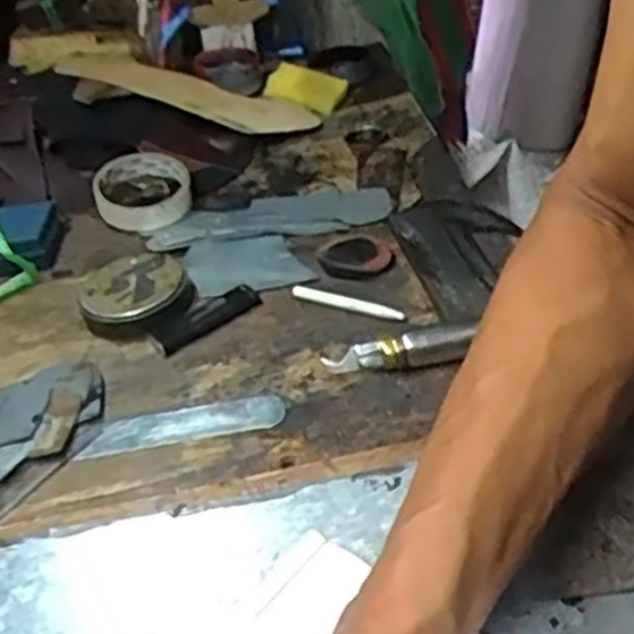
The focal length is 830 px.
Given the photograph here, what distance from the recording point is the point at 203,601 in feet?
1.28

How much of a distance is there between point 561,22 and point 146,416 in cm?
164.6

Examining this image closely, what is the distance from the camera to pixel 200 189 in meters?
0.79

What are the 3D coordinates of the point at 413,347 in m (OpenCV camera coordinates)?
(0.060, 0.019, 0.516)

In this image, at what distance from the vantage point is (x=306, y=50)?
3.474 ft

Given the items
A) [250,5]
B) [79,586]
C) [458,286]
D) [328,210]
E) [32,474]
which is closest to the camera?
[79,586]

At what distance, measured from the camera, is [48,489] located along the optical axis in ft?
1.62

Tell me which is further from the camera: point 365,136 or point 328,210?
point 365,136

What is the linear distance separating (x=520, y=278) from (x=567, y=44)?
5.586 feet

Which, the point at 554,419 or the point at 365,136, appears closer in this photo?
the point at 554,419

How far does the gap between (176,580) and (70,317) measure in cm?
27.4

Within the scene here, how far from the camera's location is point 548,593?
14.16 inches

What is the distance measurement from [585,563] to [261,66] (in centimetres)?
76.6

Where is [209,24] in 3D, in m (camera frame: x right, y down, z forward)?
(-0.130, -0.352, 0.985)

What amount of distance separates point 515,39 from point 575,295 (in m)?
1.68

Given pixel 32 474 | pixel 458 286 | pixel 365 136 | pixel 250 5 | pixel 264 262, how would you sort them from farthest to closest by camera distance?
1. pixel 250 5
2. pixel 365 136
3. pixel 264 262
4. pixel 458 286
5. pixel 32 474

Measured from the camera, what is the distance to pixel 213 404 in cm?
52.8

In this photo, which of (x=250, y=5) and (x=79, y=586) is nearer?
(x=79, y=586)

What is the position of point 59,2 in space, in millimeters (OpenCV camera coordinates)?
(-326, -398, 1045)

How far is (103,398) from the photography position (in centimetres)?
54.5

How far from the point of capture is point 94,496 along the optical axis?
483mm

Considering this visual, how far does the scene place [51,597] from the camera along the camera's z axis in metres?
0.41

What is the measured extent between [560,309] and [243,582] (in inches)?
7.54
